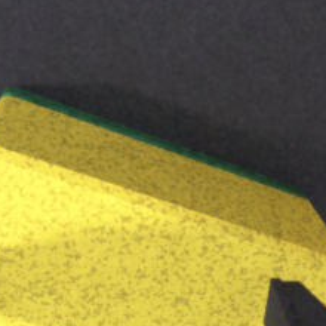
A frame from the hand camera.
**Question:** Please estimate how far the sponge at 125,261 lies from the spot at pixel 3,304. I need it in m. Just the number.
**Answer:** 0.031

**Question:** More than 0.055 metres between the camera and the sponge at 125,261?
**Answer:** yes

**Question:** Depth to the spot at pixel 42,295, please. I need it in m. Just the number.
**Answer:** 0.133

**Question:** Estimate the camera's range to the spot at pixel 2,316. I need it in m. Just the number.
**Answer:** 0.134

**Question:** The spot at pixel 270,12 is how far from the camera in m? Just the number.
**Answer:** 0.150

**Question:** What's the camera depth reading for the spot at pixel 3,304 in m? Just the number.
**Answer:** 0.133

